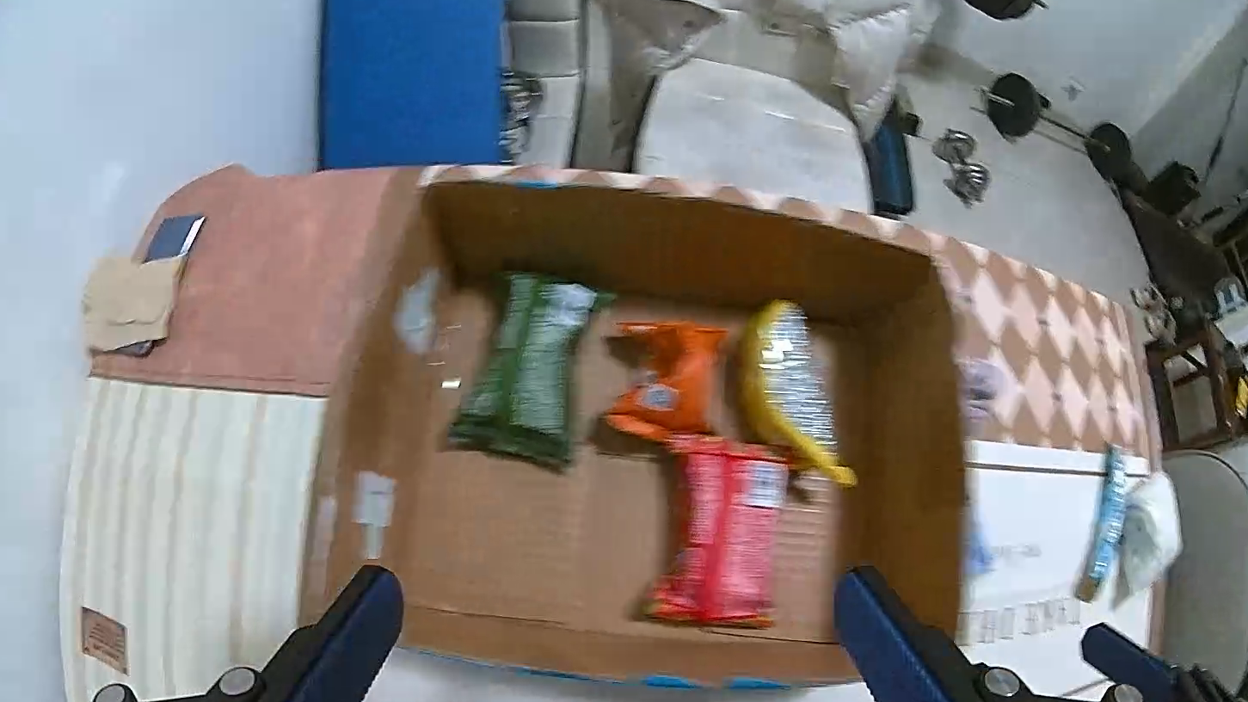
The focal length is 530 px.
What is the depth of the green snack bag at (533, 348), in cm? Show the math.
True size ~ 11.7 cm
Edges: (508, 454), (551, 278)
Size in the image = sqrt((551 - 508)**2 + (454 - 278)**2) = 181 px
Depth = focal length * true size / size in the image = 530 * 11.7 / 181 = 34.3 cm
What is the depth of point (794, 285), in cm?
34.5
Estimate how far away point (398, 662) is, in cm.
30.9
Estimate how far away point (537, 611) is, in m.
0.32
